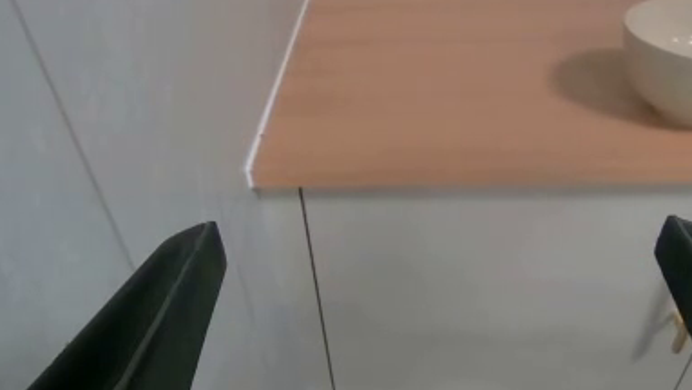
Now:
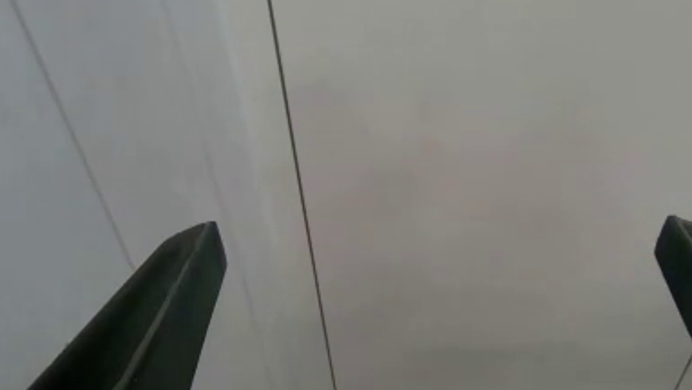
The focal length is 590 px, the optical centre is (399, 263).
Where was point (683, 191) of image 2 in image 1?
out of view
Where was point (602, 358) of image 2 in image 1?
out of view
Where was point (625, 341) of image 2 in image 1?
out of view
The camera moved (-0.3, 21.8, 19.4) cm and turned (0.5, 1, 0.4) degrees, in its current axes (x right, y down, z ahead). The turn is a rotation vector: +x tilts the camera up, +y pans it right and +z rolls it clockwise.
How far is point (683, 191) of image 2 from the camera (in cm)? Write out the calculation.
In image 1: out of view, so can't triangulate
Estimated depth ≈ 46.4 cm
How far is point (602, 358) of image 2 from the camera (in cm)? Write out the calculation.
In image 1: out of view, so can't triangulate
Estimated depth ≈ 62.3 cm
